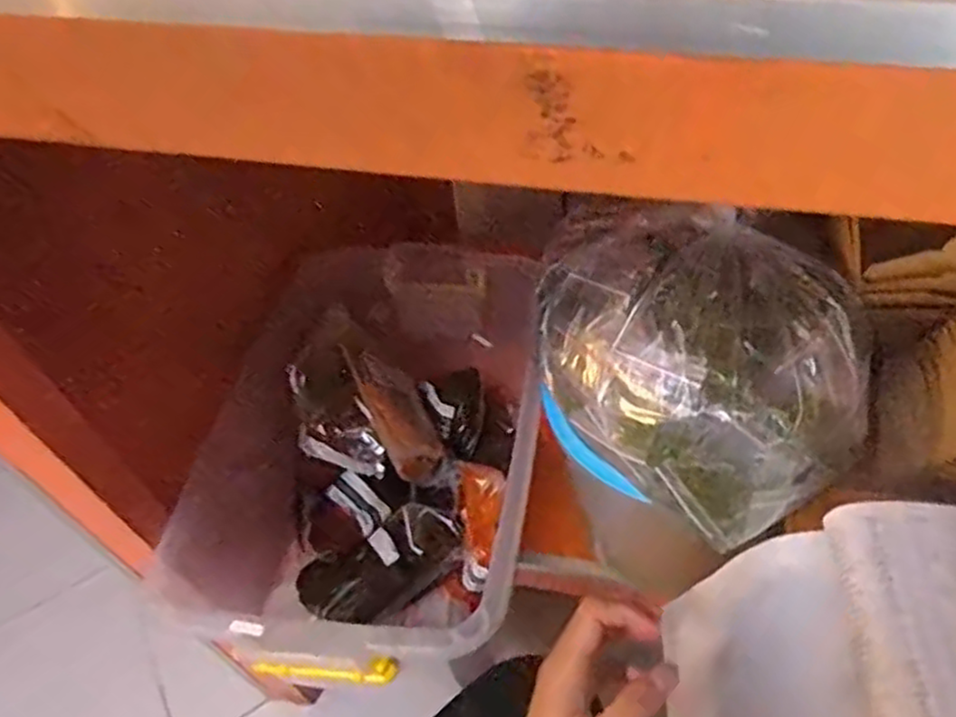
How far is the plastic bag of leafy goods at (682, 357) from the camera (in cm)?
55.3
